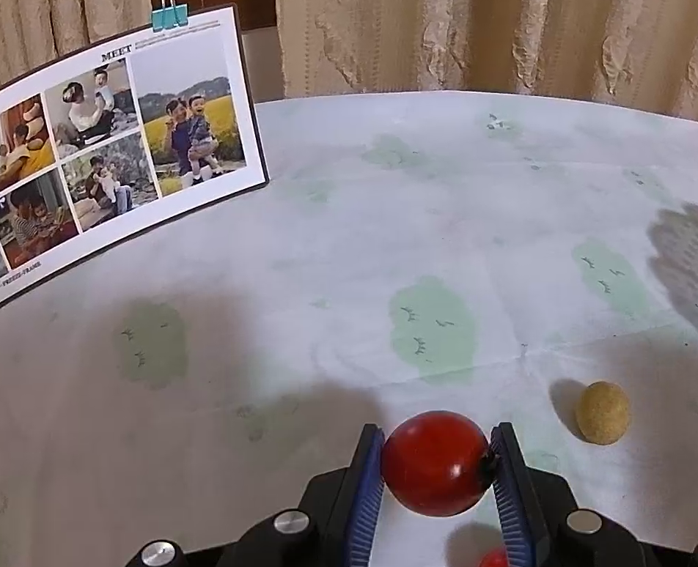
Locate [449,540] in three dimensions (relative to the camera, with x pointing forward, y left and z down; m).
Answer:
(0.148, -0.035, 0.097)

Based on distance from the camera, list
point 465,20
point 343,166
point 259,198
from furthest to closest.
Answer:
point 465,20 → point 343,166 → point 259,198

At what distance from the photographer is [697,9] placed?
507 mm

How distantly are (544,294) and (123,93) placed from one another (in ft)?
1.002

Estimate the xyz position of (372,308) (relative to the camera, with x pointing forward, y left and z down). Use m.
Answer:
(0.239, -0.013, 0.013)

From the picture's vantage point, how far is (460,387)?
200 mm

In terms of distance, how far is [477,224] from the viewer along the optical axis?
0.289m

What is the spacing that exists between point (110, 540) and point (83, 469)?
0.040 metres

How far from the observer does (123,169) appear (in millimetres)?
285

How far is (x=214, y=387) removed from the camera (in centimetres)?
20.8

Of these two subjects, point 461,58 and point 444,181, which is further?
point 461,58

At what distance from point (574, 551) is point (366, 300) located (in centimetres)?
18.7

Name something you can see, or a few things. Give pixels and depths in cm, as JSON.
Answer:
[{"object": "photo card", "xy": [76, 161], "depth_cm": 26.6}, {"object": "red tomato", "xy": [435, 461], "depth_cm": 10.3}, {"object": "small tan fruit", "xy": [602, 412], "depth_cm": 16.2}]

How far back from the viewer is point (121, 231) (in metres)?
0.298

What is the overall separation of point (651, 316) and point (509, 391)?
0.110m

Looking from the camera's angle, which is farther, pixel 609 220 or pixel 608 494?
pixel 609 220

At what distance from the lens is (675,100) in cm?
64.0

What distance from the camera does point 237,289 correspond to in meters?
0.256
